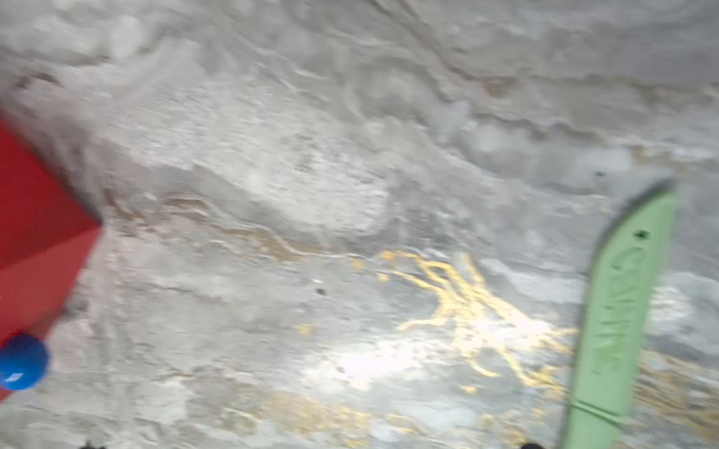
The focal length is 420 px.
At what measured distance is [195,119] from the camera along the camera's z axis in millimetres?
198

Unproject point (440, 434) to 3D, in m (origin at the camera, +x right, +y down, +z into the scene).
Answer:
(0.038, 0.096, 0.207)

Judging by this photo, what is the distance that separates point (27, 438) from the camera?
316 millimetres

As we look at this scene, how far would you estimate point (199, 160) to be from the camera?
203mm

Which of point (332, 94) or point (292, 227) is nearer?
point (332, 94)

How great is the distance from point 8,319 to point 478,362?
246mm

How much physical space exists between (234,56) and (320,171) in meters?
0.062

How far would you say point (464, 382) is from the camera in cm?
19.6

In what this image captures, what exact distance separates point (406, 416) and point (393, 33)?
164 mm

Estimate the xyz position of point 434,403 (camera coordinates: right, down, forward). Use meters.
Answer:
(0.034, 0.080, 0.203)

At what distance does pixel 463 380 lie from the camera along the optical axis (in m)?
0.196

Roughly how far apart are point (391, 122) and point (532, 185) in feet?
0.193

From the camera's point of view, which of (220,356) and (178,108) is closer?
(178,108)

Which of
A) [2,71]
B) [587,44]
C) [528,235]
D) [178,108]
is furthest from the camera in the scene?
[2,71]

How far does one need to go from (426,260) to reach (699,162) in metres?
0.096

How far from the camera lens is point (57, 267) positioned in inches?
8.58

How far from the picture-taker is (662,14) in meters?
0.145

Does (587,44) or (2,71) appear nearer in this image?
(587,44)

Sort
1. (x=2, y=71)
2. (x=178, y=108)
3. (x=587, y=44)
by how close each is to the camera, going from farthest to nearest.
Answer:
(x=2, y=71) > (x=178, y=108) > (x=587, y=44)

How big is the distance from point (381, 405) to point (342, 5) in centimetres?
17.3

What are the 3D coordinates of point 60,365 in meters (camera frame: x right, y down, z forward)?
(-0.217, 0.096, 0.278)

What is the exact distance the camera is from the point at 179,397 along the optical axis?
0.253 meters

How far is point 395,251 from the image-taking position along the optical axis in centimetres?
18.8
